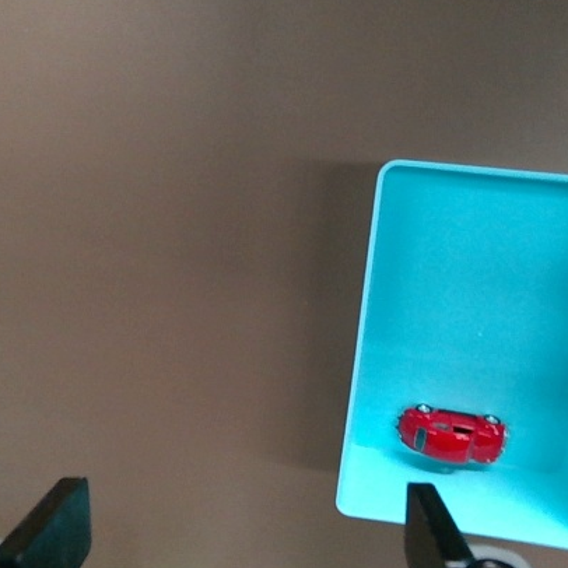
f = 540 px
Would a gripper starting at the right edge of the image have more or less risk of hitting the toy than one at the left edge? more
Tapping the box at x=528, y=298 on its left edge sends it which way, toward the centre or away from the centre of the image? away from the centre
